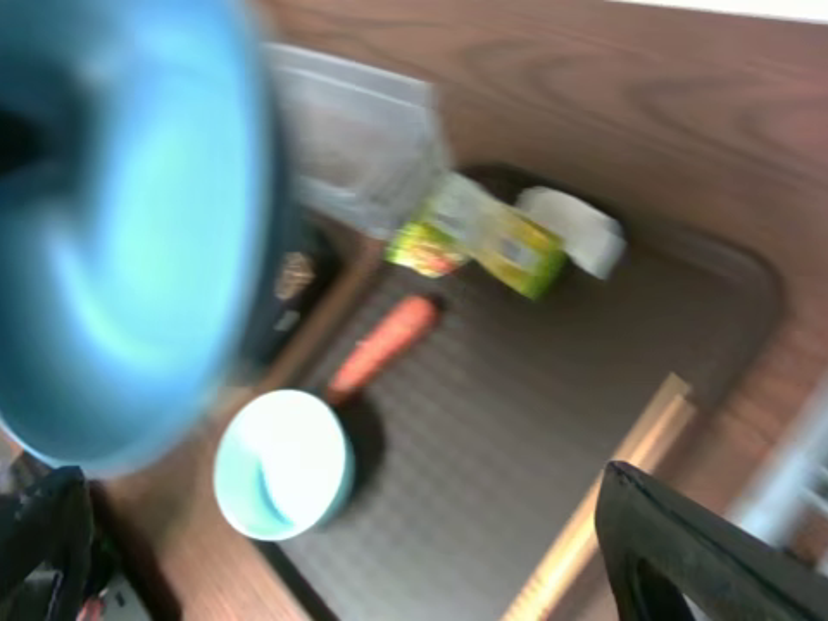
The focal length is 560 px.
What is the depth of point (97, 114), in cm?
24.9
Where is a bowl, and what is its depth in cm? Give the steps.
Pixel: (283, 466)
Opposite edges: (248, 403), (310, 527)
Size in pixels = √((310 - 248)² + (527 - 403)²) = 139 px
Physical size ≈ 11.7 cm
Distance = focal length · physical size / size in pixels = 560 · 11.7 / 139 = 47.1 cm
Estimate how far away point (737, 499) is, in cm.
34.9
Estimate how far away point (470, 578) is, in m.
0.396
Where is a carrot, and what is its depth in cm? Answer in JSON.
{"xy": [407, 325], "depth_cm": 48.3}
